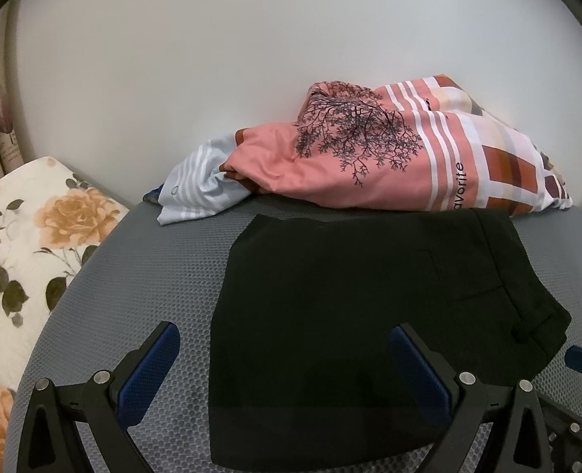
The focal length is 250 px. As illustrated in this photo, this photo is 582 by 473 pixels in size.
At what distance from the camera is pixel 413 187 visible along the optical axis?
0.28m

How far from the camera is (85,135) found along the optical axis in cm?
40.4

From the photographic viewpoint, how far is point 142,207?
41.6 centimetres

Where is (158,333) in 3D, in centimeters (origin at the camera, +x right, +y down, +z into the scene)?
(-5.7, 4.1, 9.0)

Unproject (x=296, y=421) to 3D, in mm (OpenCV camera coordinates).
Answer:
(4, 105, 113)

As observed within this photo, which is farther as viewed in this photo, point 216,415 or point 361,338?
point 361,338

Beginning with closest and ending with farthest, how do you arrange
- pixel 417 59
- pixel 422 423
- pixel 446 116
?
pixel 422 423 → pixel 446 116 → pixel 417 59

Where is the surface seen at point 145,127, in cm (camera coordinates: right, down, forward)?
(-29.9, -23.1, 41.5)

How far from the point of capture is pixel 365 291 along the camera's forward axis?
18.3 centimetres

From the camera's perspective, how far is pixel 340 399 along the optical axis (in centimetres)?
12.1

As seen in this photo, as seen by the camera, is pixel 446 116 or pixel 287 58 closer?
pixel 446 116

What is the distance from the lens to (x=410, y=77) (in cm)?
36.1

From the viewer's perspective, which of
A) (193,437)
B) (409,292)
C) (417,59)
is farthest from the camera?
(417,59)

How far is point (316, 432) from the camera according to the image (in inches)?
4.22

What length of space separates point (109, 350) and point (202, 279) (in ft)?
0.43

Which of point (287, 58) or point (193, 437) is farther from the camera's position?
point (287, 58)

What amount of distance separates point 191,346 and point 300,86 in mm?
426

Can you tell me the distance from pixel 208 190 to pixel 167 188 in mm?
96

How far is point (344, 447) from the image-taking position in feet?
0.32

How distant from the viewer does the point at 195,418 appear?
0.450 feet

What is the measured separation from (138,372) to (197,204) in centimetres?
31.1

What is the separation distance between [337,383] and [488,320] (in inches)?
5.32

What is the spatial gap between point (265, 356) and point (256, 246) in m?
0.11
